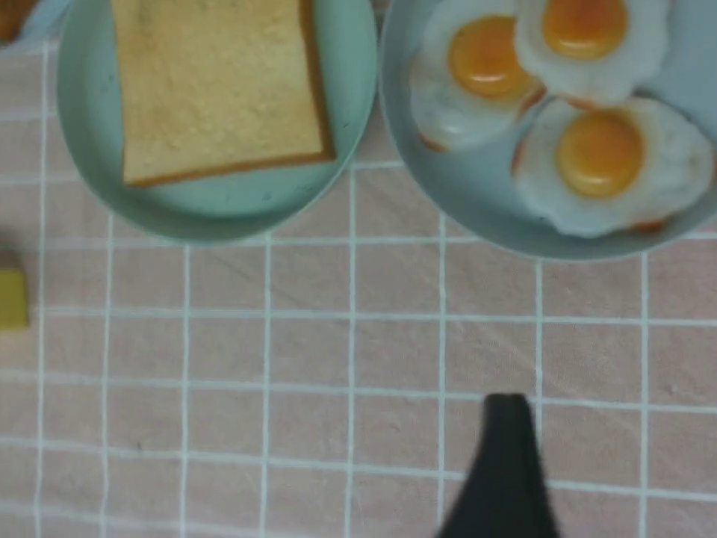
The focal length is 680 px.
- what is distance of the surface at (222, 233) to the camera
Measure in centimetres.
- 36.6 centimetres
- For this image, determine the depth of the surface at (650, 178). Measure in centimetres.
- 29.8 centimetres
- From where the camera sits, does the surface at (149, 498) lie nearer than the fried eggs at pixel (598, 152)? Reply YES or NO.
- NO
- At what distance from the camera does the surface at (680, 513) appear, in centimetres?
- 30.0 centimetres
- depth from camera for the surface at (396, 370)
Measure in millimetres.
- 344 millimetres
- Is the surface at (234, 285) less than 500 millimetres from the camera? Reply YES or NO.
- YES
